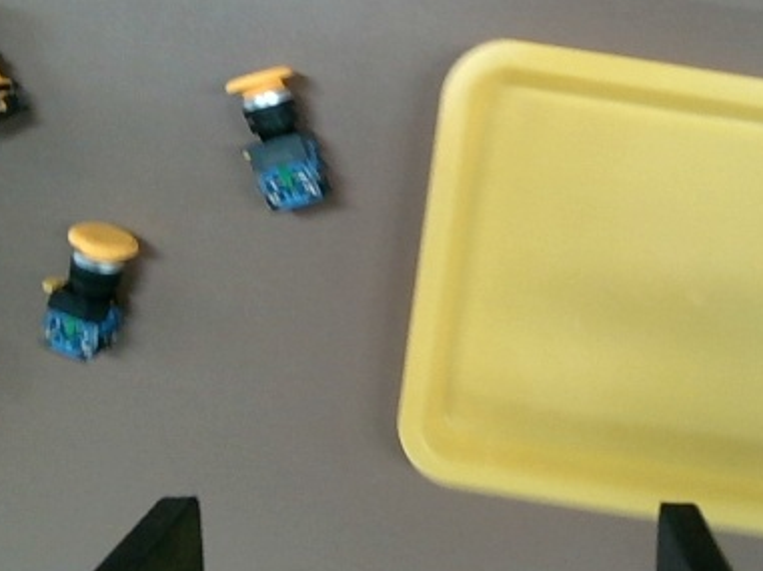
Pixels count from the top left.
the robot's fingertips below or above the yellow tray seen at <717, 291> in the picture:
Below.
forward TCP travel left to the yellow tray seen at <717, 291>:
30.6 centimeters.
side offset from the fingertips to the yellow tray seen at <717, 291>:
Right 15.2 centimeters.
